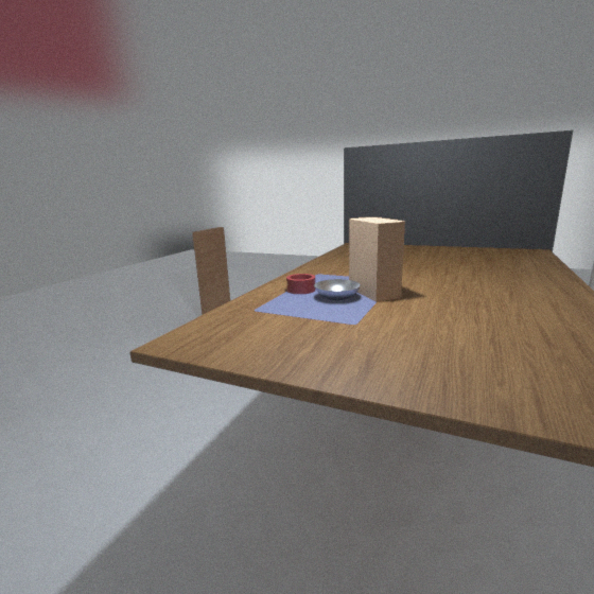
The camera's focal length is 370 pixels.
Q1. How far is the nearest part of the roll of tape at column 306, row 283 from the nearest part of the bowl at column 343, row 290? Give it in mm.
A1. 26 millimeters

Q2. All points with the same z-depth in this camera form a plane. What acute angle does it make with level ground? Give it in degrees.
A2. 73°

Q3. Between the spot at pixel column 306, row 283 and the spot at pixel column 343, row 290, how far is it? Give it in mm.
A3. 125 millimeters

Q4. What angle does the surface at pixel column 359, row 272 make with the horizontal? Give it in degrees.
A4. 90°

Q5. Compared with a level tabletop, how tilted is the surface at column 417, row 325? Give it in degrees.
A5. 0°

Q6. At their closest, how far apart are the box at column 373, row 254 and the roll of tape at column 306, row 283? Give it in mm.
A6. 117 millimeters

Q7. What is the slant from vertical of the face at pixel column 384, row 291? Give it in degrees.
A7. 0°

